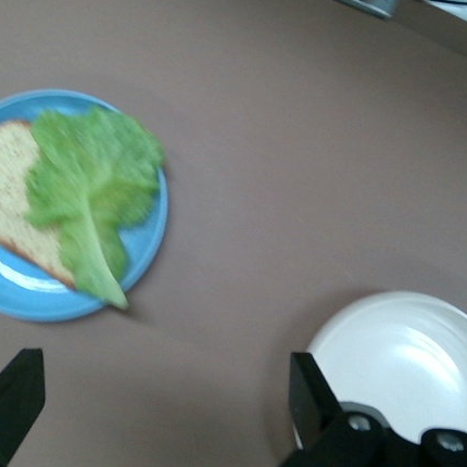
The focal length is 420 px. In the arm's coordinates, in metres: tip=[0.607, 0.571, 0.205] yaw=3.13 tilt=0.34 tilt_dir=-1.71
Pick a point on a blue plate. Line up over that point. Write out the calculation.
Blue plate: pixel (13, 287)
Where the gripper would land: (173, 328)
Gap right in the picture ≈ -0.134 m
Gap up in the picture ≈ 0.037 m
Picture right, in the arm's axes = (cos(yaw), sin(yaw)) = (cos(3.13), sin(3.13)) = (-1.000, 0.012)
Picture up, in the arm's axes = (-sin(yaw), cos(yaw)) = (-0.012, -1.000)
Move = gap right · picture right + gap up · picture up = -0.134 · (-1.000, 0.012) + 0.037 · (-0.012, -1.000) = (0.134, -0.039) m
Target = tip + move = (0.607, 0.571) + (0.134, -0.039) = (0.741, 0.532) m
Distance to move = √(0.134² + (-0.039)²) = 0.140 m
Lined up to begin with (within 0.02 m)? 0.140 ≥ 0.02, so no
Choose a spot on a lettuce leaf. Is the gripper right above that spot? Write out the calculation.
Lettuce leaf: pixel (92, 181)
Where the gripper would land: (173, 328)
Gap right in the picture ≈ -0.064 m
Gap up in the picture ≈ 0.119 m
Picture right, in the arm's axes = (cos(yaw), sin(yaw)) = (cos(3.13), sin(3.13)) = (-1.000, 0.012)
Picture up, in the arm's axes = (-sin(yaw), cos(yaw)) = (-0.012, -1.000)
Move = gap right · picture right + gap up · picture up = -0.064 · (-1.000, 0.012) + 0.119 · (-0.012, -1.000) = (0.063, -0.120) m
Target = tip + move = (0.607, 0.571) + (0.063, -0.120) = (0.670, 0.451) m
Distance to move = √(0.063² + (-0.120)²) = 0.136 m
Lined up (within 0.02 m)? 0.136 ≥ 0.02, so no
